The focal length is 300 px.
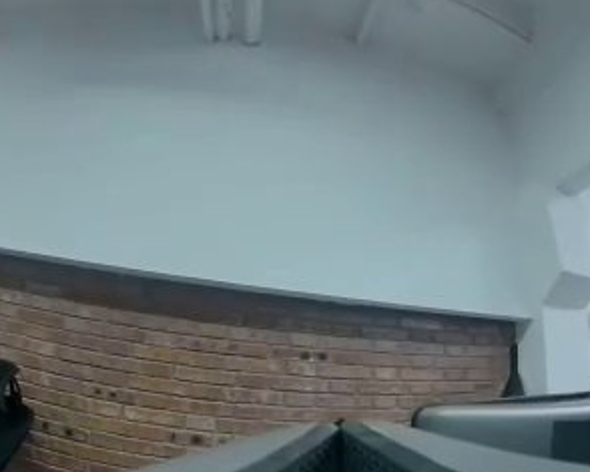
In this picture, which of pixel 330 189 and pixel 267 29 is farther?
pixel 267 29

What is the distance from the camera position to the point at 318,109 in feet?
4.882

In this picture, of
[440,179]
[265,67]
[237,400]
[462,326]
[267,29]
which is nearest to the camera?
[237,400]

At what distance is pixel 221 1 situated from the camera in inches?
54.65

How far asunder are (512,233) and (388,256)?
0.802 m

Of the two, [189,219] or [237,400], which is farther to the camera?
[189,219]

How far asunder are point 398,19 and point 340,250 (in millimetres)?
1519

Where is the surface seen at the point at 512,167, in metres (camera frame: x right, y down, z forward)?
(1.328, -0.461, 1.604)

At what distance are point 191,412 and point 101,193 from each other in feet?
3.022

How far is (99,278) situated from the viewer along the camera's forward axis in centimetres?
115.5

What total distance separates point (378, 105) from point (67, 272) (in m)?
1.692

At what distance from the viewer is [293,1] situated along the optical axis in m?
1.629

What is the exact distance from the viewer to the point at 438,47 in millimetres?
1726

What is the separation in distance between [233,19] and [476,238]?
5.685 ft

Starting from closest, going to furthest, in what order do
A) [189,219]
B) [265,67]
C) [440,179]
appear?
1. [189,219]
2. [440,179]
3. [265,67]

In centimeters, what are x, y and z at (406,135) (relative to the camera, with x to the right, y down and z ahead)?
(57.5, -54.4, 152.3)

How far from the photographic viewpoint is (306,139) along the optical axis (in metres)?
1.401

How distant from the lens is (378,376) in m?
1.152

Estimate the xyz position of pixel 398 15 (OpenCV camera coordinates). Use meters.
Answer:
(0.580, -1.359, 1.596)

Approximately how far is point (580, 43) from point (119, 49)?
2.529 meters

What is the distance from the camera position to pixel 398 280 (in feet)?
3.915

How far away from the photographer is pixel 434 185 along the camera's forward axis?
1.423m
